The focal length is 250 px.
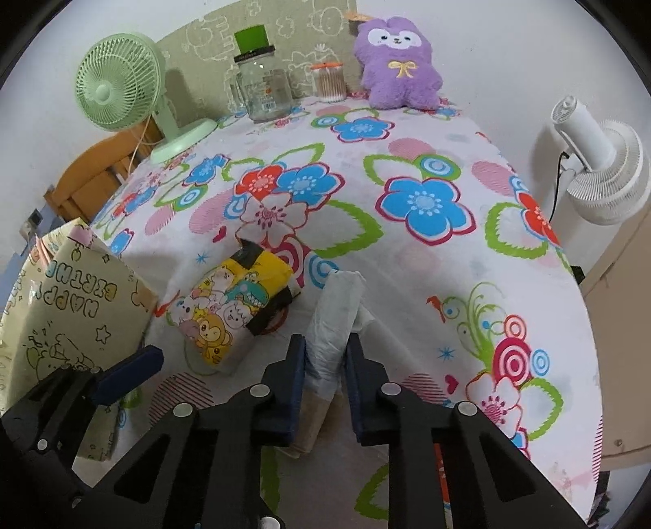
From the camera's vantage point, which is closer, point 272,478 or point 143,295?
point 272,478

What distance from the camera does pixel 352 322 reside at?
115 millimetres

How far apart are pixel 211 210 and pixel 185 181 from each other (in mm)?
127

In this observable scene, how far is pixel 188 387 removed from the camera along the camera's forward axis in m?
0.132

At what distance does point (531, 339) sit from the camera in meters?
0.109

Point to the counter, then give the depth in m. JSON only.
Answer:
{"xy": [407, 285], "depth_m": 0.148}

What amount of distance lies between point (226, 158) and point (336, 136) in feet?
0.513

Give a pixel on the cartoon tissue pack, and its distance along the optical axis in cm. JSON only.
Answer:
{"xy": [236, 301], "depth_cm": 13.1}

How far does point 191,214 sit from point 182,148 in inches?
11.02

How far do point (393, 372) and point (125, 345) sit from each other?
0.602 ft

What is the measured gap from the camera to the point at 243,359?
139 mm

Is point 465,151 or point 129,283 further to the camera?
point 465,151

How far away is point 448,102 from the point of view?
1.097ft

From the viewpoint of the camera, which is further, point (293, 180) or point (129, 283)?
point (293, 180)

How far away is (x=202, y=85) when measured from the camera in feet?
1.354

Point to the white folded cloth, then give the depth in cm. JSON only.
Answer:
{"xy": [338, 309], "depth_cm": 11.6}

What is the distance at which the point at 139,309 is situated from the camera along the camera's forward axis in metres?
0.154

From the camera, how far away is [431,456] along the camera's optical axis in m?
0.047

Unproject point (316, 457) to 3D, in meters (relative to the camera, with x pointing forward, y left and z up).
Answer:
(0.102, 0.003, -0.089)

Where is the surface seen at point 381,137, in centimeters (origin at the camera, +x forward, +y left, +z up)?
(26.5, -7.1, 17.2)
